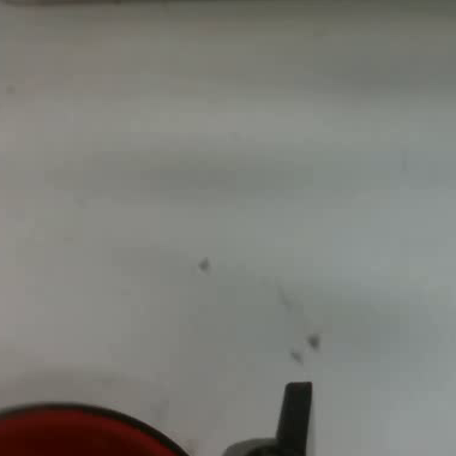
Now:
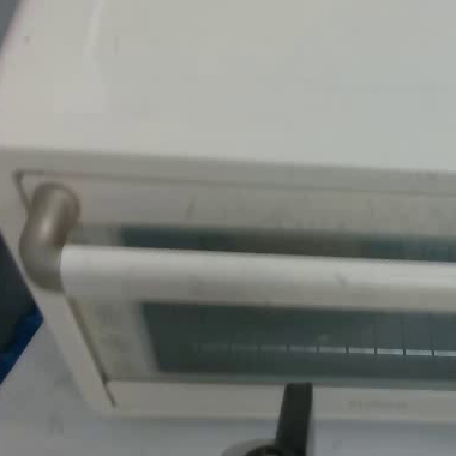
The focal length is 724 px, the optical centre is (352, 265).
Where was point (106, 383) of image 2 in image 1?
out of view
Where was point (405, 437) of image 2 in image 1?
[403, 20]
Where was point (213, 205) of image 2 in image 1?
out of view
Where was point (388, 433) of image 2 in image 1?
[381, 17]
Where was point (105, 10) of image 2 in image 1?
out of view
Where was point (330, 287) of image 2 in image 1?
out of view
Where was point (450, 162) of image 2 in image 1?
out of view
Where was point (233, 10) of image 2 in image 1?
out of view
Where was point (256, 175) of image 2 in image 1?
out of view
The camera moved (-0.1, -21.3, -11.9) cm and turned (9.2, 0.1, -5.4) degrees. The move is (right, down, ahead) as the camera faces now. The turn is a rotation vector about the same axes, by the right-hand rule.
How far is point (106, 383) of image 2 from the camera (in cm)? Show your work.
Same point in image 1: out of view, so can't triangulate
Depth ≈ 51.0 cm
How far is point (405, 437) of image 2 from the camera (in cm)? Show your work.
Same point in image 1: (403, 20)
Lens distortion: small
Corrected for the turn = (403, 20) rotated by (-9.2, -0.1, 5.4) degrees = (416, 149)
Shift in y = 149 − 437 = -288 px
Pixels from centre = 149 − 265 = -116 px
Depth = (focal length × move down − pixels from centre × move ahead) / shift = (724 × (-21.3) − (-116) × (-11.9)) / (-288) = (-15421.2 − 1380.4) / (-288) = -16801.6 / (-288) = 58.3 cm
